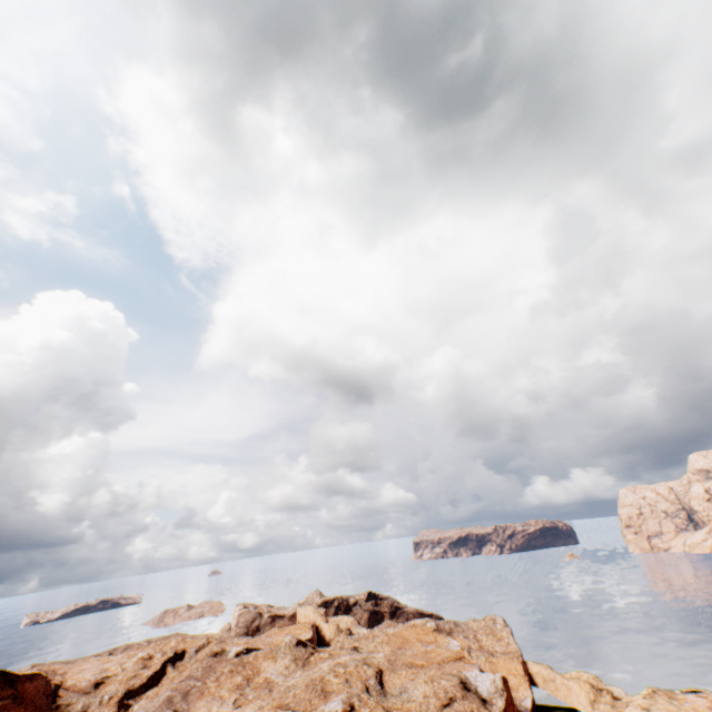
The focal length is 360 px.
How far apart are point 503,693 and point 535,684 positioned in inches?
1055

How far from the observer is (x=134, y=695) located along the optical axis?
47.6 meters

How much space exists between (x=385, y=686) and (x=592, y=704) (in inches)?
1164

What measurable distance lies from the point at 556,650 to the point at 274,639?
178ft

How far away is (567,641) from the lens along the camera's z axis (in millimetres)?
72500

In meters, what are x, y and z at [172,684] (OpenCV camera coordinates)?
(-21.75, 39.07, 42.31)

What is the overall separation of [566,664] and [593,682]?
17.3 meters

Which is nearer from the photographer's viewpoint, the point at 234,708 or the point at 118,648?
the point at 234,708

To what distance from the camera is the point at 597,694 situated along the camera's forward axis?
148 feet

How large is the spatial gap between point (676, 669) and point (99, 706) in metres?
84.3

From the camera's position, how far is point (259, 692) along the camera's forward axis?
41.1 m

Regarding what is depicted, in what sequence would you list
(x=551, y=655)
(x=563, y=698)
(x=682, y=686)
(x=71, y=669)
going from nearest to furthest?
(x=563, y=698), (x=682, y=686), (x=71, y=669), (x=551, y=655)

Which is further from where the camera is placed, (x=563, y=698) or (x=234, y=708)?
(x=563, y=698)

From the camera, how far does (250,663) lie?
48812 millimetres

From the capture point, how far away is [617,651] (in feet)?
214

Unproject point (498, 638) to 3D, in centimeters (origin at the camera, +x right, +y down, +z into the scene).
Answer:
(2421, 4775, 6028)

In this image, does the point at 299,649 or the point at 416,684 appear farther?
the point at 299,649

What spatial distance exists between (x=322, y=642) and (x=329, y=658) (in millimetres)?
28611

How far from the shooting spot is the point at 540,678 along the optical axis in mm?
49969

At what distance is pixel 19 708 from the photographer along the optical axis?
3572 centimetres

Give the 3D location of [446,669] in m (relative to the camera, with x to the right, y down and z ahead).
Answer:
(9.21, 31.81, 36.16)

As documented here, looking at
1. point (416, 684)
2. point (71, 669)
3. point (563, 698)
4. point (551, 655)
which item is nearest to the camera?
point (416, 684)

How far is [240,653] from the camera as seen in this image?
51188mm
